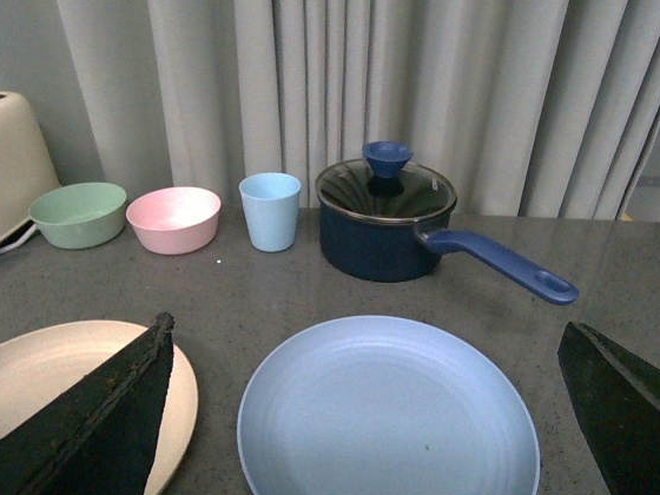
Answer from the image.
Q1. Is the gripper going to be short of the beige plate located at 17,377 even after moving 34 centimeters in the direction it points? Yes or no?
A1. no

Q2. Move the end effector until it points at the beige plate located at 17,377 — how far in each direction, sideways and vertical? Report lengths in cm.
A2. left: 27.5, down: 24.4

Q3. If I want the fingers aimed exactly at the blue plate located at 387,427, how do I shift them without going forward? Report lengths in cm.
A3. right: 4.3, down: 25.6

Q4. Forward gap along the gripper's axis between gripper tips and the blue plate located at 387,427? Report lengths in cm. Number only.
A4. 17.1

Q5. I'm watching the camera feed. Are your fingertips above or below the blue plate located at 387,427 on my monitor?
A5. above

